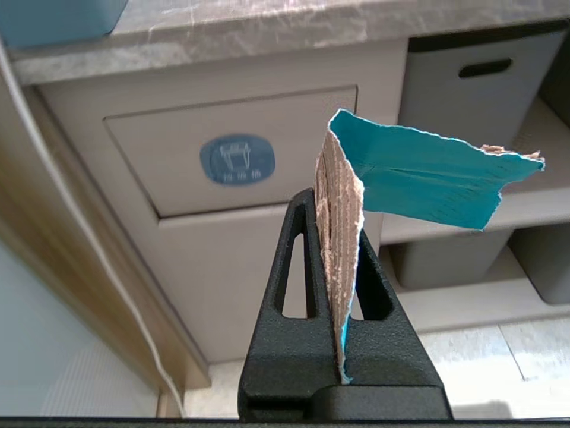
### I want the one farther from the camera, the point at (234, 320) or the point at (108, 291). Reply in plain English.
The farther one is the point at (234, 320).

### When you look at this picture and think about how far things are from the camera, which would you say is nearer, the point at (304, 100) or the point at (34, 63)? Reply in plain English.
Pretty sure it's the point at (34, 63).

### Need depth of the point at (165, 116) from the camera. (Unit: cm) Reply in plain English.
Roughly 46.8 centimeters.

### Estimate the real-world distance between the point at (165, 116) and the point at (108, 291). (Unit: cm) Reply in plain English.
Approximately 32.6 centimeters.

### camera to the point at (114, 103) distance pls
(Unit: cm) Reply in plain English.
I'd say 44.8 centimeters.

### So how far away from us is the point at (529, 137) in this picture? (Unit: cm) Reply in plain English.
It's 85.1 centimeters away.

